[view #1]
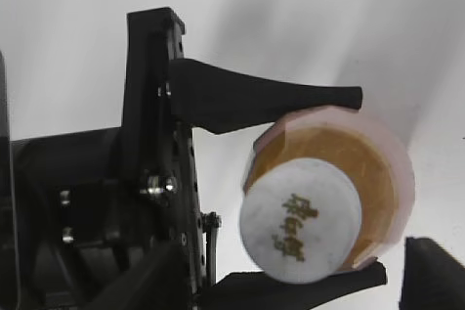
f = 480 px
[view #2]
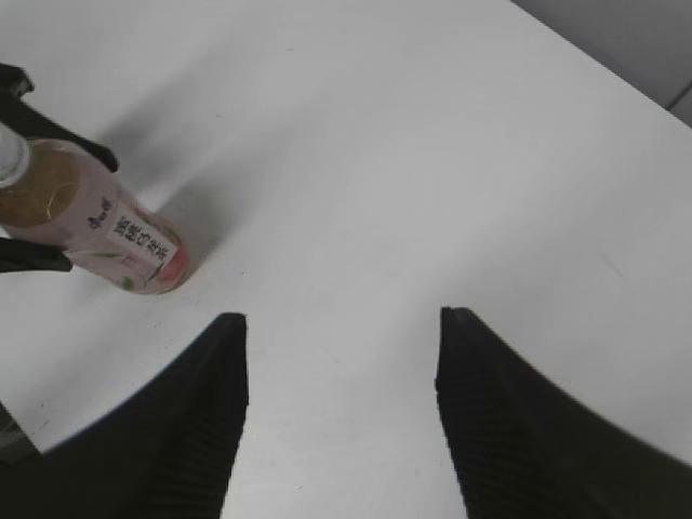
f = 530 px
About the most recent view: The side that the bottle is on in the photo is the left.
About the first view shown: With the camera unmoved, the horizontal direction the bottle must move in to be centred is left.
